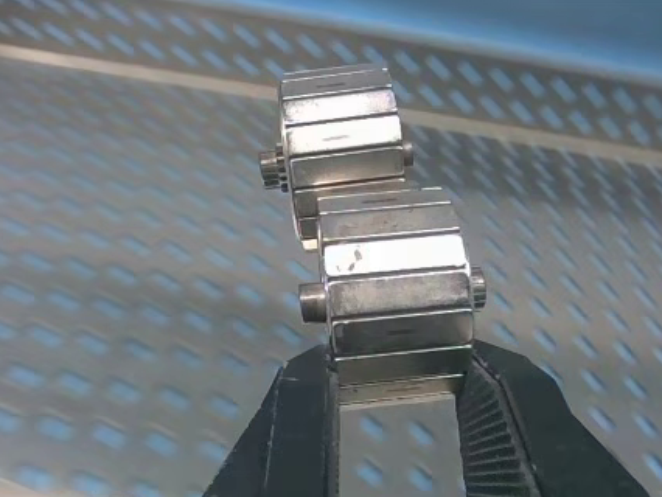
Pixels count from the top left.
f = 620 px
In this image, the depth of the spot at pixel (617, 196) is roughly 33 centimeters.
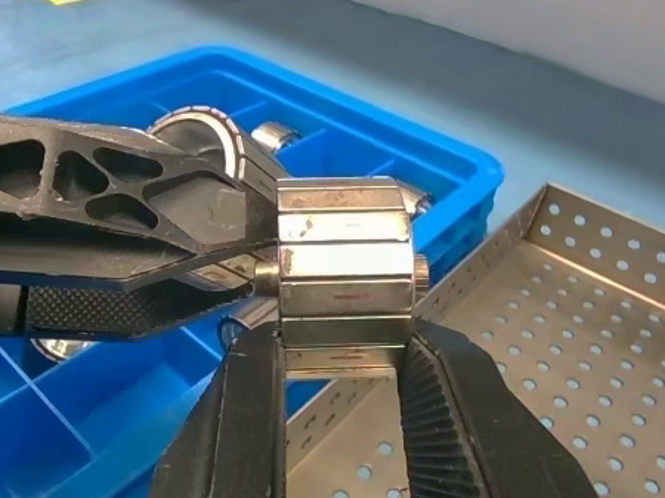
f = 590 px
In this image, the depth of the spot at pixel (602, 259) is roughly 35 centimeters.
